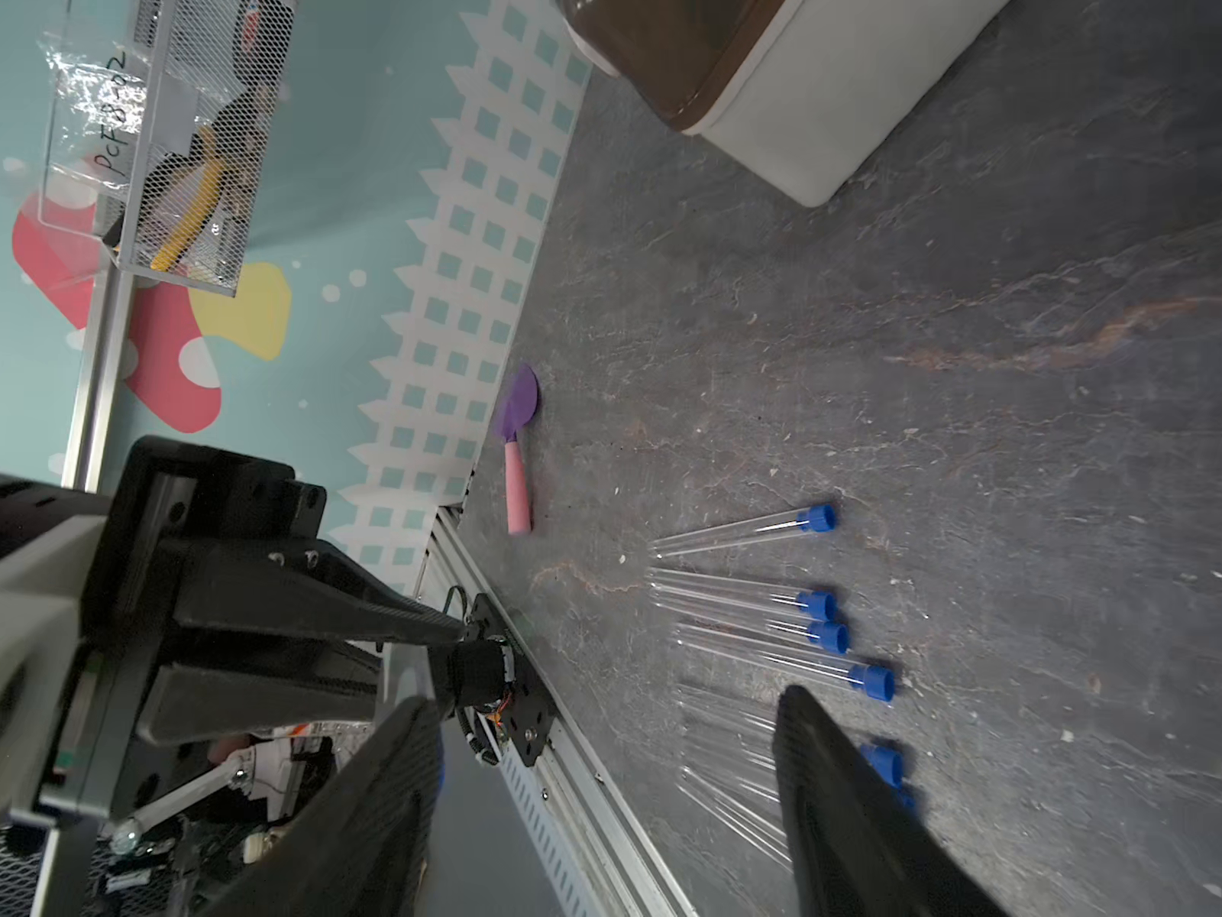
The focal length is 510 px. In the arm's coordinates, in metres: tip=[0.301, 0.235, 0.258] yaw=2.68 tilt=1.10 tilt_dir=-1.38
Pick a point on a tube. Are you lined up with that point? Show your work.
Tube: pixel (806, 520)
Going straight down, the gripper lands at: (1000, 675)
Gap right in the picture ≈ -0.082 m
Gap up in the picture ≈ 0.080 m
Picture right, in the arm's axes = (cos(yaw), sin(yaw)) = (cos(2.68), sin(2.68)) = (-0.895, 0.445)
Picture up, in the arm's axes = (-sin(yaw), cos(yaw)) = (-0.445, -0.895)
Move = gap right × picture right + gap up × picture up = -0.082 × (-0.895, 0.445) + 0.080 × (-0.445, -0.895) = (0.038, -0.108) m
Goal = tip + move = (0.301, 0.235) + (0.038, -0.108) = (0.339, 0.127) m
Distance to move = √(0.038² + (-0.108)²) = 0.114 m
Lined up (within 0.02 m)? 0.114 ≥ 0.02, so no
